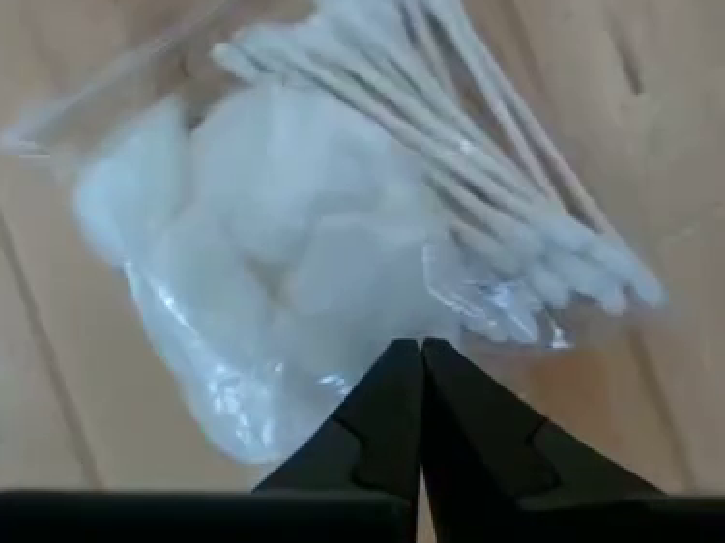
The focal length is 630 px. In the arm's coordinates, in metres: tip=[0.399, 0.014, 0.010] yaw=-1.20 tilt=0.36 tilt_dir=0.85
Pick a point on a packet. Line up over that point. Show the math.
Packet: pixel (397, 317)
Spot straight below the gripper: (427, 344)
Offset right in the picture ≈ -0.005 m
Offset up in the picture ≈ 0.006 m
Picture right, in the arm's axes = (cos(yaw), sin(yaw)) = (cos(-1.20), sin(-1.20)) = (0.362, -0.932)
Picture up, in the arm's axes = (-sin(yaw), cos(yaw)) = (0.932, 0.362)
Move = offset right · picture right + offset up · picture up = -0.005 · (0.362, -0.932) + 0.006 · (0.932, 0.362) = (0.004, 0.007) m
Goal = tip + move = (0.399, 0.014) + (0.004, 0.007) = (0.403, 0.021) m
Distance to move = √(0.004² + 0.007²) = 0.008 m
Lined up before the move (within 0.02 m)? 0.008 < 0.02, so yes
